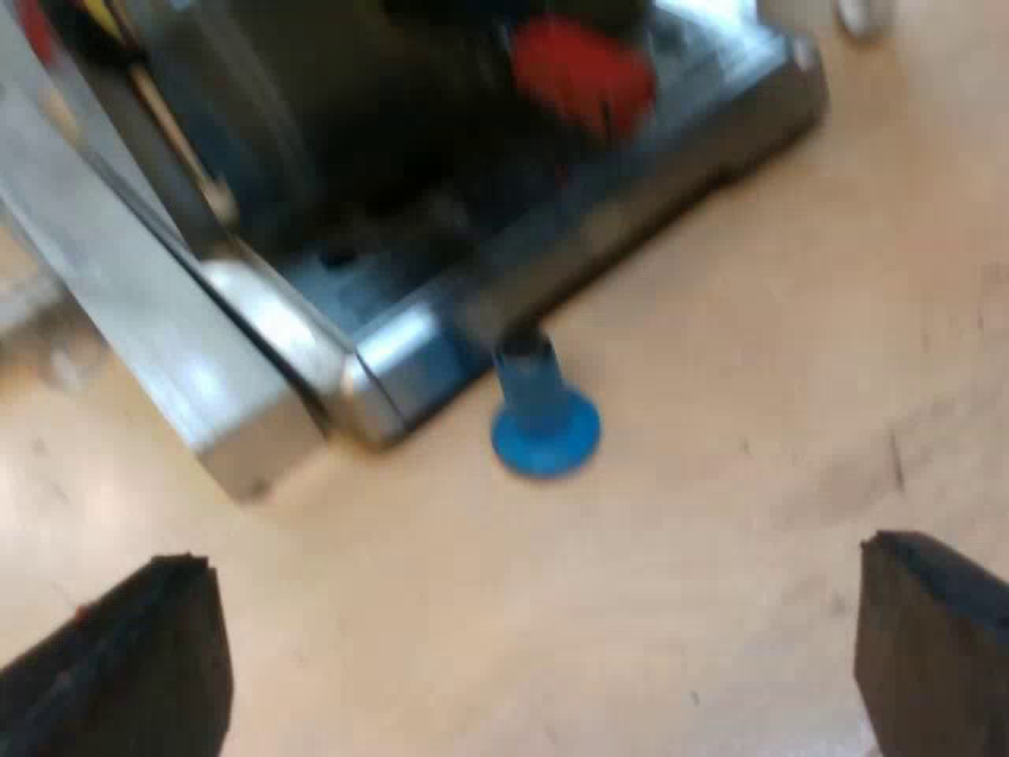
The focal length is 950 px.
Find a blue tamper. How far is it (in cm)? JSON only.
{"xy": [544, 418], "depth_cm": 40.8}
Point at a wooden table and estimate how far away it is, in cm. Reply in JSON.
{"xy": [757, 410], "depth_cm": 43.2}
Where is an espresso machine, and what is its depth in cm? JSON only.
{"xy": [253, 339], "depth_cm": 45.9}
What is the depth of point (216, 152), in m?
0.453
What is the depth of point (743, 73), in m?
0.491
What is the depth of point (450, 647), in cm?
39.2
